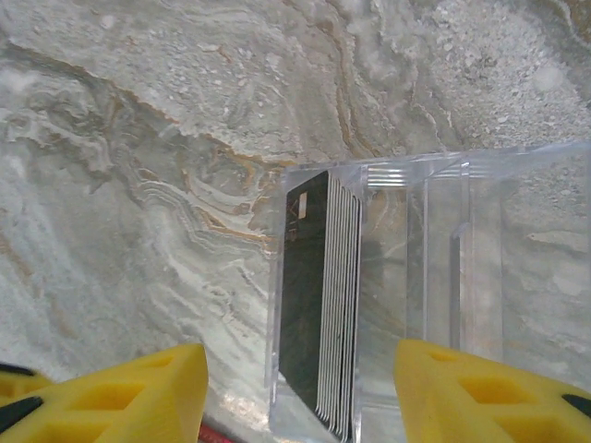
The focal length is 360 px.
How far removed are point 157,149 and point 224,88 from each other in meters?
0.06

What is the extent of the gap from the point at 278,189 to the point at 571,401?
152 millimetres

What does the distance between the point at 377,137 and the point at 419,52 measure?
4.9 centimetres

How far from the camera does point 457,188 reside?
16.9 centimetres

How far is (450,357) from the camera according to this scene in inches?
3.11

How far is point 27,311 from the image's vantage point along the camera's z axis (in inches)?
8.98

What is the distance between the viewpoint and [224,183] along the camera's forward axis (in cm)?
20.2

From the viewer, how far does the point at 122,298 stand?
0.21 metres

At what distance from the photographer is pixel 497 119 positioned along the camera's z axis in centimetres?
16.9

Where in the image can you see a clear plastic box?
(435, 278)

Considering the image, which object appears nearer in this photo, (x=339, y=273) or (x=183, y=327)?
(x=339, y=273)

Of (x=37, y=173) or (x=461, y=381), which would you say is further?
(x=37, y=173)

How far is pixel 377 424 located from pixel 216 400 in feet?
0.27

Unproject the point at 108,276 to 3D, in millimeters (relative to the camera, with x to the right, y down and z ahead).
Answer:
(-113, 33, 215)

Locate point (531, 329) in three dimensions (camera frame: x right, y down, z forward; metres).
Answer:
(0.102, 0.047, 0.154)

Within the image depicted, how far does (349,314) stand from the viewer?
12.7 cm

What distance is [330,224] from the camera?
0.13 m

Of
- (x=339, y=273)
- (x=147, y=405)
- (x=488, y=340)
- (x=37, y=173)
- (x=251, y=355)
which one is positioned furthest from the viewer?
(x=37, y=173)

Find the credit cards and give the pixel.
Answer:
[305, 304]
